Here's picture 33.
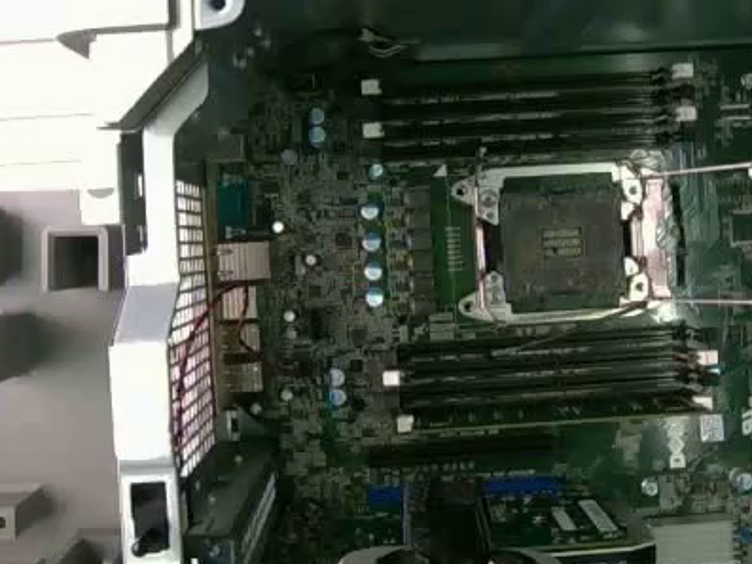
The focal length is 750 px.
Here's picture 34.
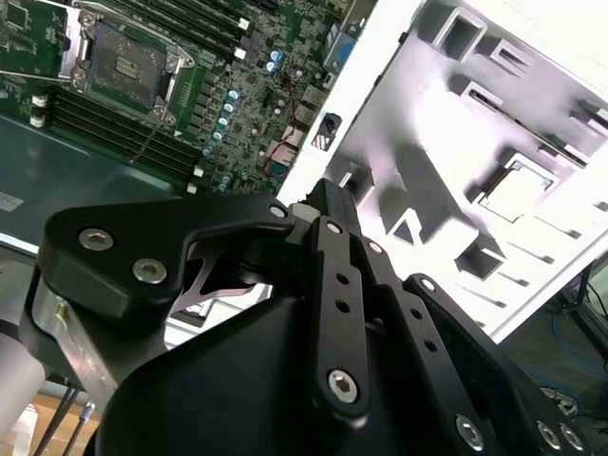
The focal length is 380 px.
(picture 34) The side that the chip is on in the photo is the left.
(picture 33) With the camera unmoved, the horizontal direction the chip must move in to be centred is left.
